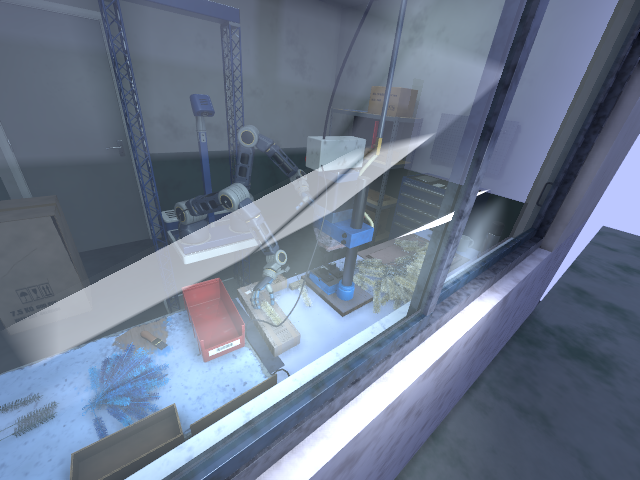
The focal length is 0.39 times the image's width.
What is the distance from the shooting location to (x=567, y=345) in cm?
220.2

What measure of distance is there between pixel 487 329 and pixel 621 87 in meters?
1.176

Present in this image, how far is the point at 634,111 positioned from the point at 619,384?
1.875 meters

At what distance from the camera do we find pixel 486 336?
1.260m

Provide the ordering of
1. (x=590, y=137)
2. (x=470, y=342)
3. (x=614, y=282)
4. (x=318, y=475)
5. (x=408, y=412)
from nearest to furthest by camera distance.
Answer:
(x=318, y=475) < (x=408, y=412) < (x=470, y=342) < (x=590, y=137) < (x=614, y=282)

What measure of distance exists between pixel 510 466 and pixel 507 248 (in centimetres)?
116.5

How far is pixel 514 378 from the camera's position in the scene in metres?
1.881

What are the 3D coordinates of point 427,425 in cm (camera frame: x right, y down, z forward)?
(50.1, 86.5, 126.1)

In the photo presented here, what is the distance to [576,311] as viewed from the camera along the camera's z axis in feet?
8.554

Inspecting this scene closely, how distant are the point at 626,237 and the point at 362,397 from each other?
6265 millimetres

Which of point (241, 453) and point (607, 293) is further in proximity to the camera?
point (607, 293)

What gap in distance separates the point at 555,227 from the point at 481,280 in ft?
2.570

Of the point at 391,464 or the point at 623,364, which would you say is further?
the point at 623,364

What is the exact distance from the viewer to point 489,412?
5.418ft

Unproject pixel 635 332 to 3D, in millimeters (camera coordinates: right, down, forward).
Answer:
(2816, 826, 2414)

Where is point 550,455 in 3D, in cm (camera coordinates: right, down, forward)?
(125.3, 117.1, 147.0)

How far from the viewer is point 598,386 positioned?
1883 millimetres

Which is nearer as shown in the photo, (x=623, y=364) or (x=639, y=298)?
(x=623, y=364)

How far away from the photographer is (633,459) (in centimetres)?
148.8

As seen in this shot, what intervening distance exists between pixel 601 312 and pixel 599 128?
2363 mm

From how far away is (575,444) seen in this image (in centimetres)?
153.1

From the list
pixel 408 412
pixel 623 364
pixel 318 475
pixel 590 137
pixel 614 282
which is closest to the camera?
pixel 318 475

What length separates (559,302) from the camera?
106.77 inches
